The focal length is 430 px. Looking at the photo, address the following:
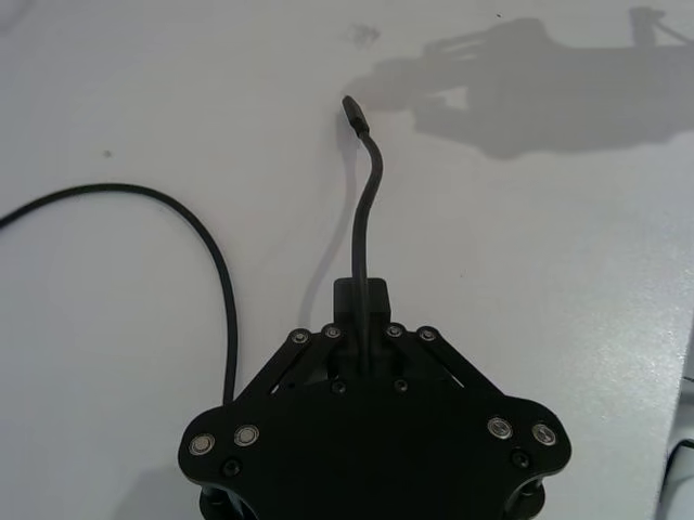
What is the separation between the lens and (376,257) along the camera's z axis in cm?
22.5

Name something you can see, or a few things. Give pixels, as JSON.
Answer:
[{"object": "data cable", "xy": [365, 217]}]

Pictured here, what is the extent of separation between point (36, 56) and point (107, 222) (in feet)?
0.539

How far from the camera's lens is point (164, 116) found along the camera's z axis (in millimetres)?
282

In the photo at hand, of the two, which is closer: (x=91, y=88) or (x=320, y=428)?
(x=320, y=428)

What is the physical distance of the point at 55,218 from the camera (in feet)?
0.844

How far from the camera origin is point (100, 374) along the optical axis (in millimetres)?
211

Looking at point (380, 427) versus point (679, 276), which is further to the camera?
point (679, 276)

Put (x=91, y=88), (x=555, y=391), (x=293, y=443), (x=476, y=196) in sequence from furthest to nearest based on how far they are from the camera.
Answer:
(x=91, y=88), (x=476, y=196), (x=555, y=391), (x=293, y=443)

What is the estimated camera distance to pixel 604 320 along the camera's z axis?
0.672 ft

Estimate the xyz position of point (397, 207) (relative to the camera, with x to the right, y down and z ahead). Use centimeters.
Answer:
(2.9, -3.0, 23.7)

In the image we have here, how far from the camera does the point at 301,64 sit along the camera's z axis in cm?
29.1

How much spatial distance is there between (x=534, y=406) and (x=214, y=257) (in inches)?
6.92

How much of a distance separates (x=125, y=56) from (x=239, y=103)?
105 mm

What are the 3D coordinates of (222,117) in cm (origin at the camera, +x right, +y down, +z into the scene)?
(-8.0, -9.4, 27.6)

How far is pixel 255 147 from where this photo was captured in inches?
10.38

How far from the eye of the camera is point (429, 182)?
0.243 m

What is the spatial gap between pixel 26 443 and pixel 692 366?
1.044 feet
